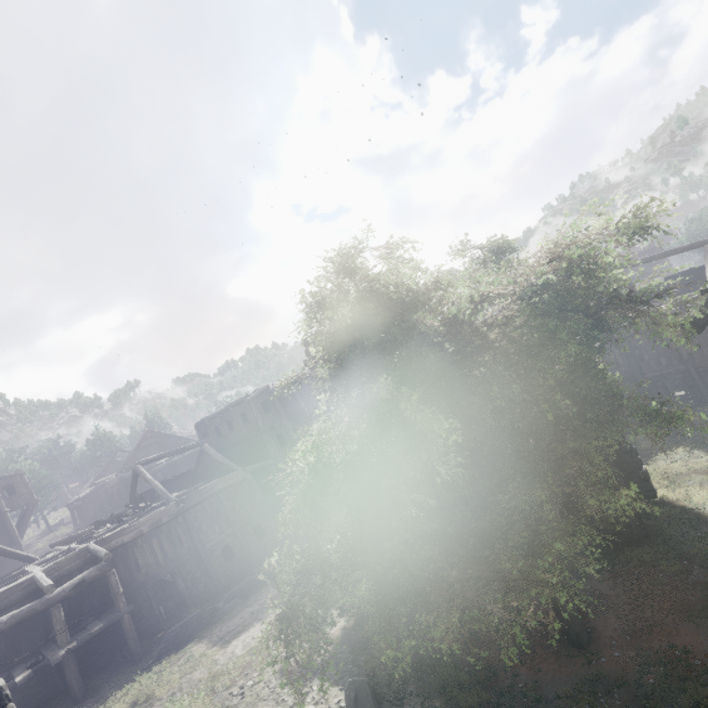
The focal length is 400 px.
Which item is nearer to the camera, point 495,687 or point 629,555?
point 495,687

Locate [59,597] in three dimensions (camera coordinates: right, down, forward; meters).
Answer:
(-12.76, 10.57, 17.03)

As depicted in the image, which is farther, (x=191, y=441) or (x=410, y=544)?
(x=191, y=441)

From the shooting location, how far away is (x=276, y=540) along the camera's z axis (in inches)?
1052

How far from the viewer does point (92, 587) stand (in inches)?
771

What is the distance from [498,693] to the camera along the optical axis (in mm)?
9629

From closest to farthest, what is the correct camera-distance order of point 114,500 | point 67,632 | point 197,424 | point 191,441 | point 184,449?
point 67,632
point 184,449
point 197,424
point 114,500
point 191,441

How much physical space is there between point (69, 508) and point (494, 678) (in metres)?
46.1

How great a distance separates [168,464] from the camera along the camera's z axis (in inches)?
1544

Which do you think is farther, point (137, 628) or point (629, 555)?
point (137, 628)

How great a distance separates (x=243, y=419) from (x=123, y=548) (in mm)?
11701

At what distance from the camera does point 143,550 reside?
2163 centimetres

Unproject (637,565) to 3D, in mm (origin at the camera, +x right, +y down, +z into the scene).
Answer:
(8450, 6384, 12144)

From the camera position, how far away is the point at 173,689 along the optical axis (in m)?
14.5

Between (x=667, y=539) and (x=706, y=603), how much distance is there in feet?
10.6

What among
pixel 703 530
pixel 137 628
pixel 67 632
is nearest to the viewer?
pixel 703 530

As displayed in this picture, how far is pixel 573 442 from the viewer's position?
7.86 meters

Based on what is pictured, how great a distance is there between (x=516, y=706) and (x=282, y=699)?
22.6 ft

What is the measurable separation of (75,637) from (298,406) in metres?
21.2

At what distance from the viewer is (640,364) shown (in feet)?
78.7

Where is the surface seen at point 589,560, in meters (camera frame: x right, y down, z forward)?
(4.27, 3.79, 7.36)

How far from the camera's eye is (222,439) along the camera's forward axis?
108 ft

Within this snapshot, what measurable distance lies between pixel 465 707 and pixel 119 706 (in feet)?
42.8
